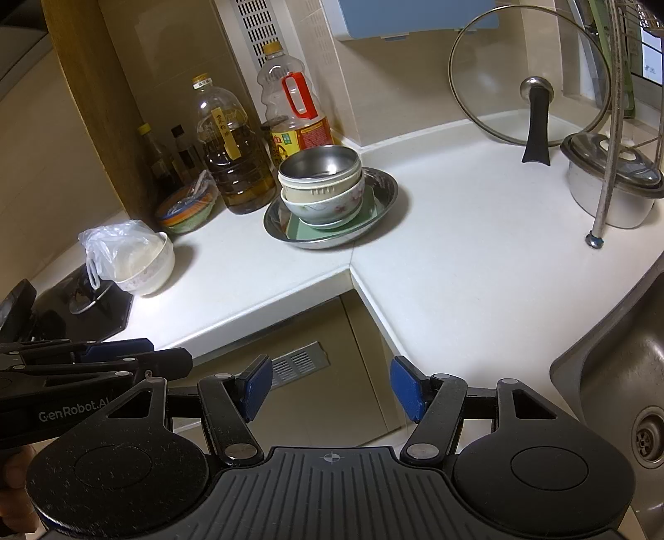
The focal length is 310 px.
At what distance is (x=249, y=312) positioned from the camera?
39.8 centimetres

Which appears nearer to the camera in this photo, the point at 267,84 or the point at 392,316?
the point at 392,316

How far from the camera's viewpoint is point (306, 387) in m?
0.549

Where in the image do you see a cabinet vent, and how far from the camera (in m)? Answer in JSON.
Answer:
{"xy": [296, 364], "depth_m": 0.499}

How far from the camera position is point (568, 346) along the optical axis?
24.0cm

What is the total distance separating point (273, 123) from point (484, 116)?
49.4 centimetres

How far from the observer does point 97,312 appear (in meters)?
0.497

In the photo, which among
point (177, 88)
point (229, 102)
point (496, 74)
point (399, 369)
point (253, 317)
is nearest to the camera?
point (399, 369)

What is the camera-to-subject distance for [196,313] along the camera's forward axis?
1.389 feet

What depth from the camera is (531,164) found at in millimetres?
491

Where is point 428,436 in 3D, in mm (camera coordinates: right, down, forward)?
(23, 34, 61)

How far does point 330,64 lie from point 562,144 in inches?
16.89

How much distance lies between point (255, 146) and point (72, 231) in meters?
0.668

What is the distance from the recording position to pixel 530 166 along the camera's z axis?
484 mm

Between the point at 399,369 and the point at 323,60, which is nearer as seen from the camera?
the point at 399,369

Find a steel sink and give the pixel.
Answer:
(621,374)

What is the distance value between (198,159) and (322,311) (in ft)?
1.754

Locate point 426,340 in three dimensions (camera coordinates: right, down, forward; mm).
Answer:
(101, 58, 299)

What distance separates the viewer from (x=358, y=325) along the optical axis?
492mm
